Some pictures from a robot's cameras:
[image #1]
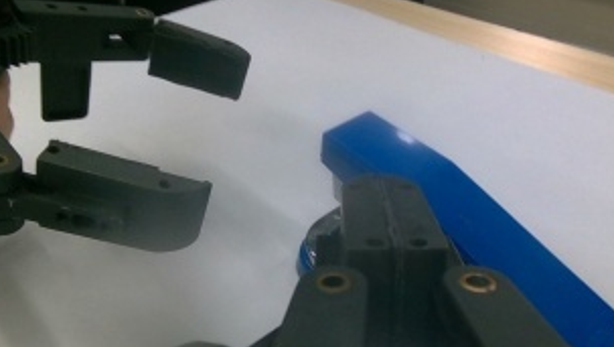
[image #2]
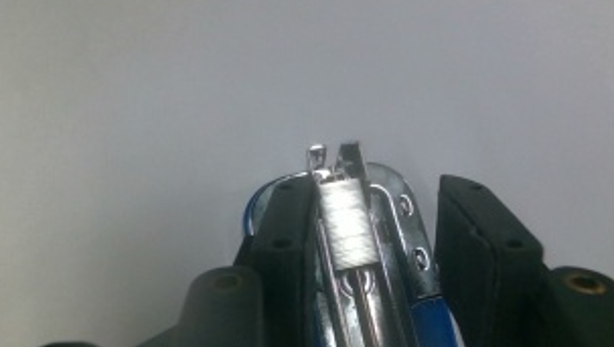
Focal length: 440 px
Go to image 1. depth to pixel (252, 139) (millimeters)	258
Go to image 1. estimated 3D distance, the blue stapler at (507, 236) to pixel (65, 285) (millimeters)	173
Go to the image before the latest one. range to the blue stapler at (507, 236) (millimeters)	121
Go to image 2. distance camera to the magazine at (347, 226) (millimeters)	105
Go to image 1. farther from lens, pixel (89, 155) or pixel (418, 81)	pixel (418, 81)
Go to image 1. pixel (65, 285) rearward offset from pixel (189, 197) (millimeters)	75
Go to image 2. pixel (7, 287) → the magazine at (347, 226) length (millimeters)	113
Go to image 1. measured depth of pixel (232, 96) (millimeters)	203
